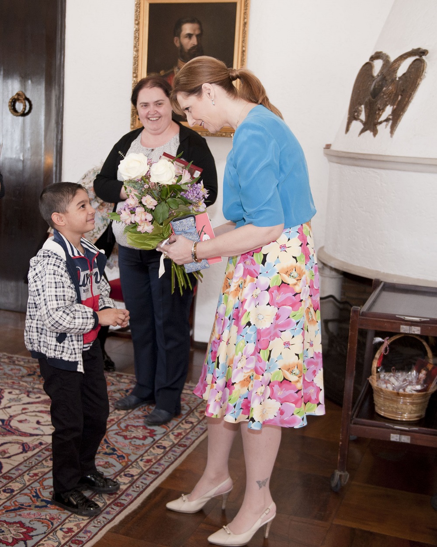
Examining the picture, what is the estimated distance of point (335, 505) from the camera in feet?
8.71

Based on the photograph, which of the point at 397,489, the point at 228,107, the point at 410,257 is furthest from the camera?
the point at 410,257

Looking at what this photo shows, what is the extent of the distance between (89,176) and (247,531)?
7.74ft

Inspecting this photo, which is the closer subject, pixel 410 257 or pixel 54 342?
pixel 54 342

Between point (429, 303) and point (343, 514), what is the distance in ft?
3.49

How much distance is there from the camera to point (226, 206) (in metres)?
2.22

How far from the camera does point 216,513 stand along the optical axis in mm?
2539

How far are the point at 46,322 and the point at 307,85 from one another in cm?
275

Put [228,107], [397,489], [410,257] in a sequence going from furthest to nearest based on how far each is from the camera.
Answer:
[410,257] → [397,489] → [228,107]

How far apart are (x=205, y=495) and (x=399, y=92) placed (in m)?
2.38

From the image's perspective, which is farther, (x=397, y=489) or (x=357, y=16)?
(x=357, y=16)

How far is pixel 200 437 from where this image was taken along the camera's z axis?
3242 mm

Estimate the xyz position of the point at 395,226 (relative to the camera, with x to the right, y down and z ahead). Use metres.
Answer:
(1.01, -0.27, 3.51)

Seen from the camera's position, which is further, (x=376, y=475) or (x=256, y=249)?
(x=376, y=475)

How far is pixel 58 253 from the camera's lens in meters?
2.31

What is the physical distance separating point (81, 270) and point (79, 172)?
2.78 meters

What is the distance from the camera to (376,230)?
3604mm

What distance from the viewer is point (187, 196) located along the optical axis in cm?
238

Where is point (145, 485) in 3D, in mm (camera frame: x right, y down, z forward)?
(-324, 945, 2732)

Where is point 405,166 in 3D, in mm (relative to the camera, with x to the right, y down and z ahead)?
(1030, -589, 3369)

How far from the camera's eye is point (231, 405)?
2.21m

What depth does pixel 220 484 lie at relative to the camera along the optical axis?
2.50 m

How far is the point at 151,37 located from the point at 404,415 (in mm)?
3220
